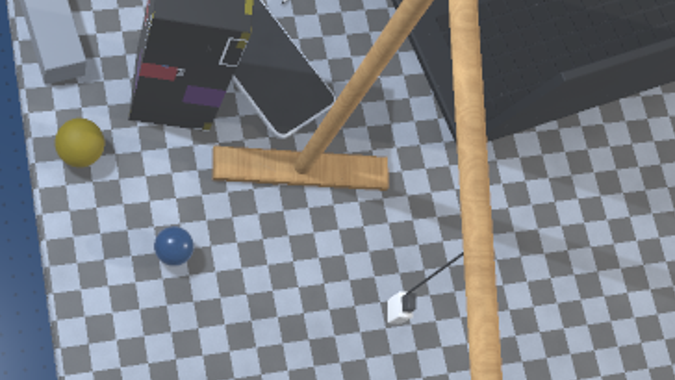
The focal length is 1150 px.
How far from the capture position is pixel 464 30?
2.125ft

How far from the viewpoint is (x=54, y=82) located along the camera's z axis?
100.8 cm

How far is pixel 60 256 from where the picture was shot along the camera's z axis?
0.962 m

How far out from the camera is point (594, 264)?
1.090 metres

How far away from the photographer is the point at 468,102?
63.4 centimetres

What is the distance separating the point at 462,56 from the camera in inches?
25.33

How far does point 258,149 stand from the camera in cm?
102.8

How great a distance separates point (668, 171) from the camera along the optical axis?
1.141 meters

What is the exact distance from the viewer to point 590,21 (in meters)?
1.159
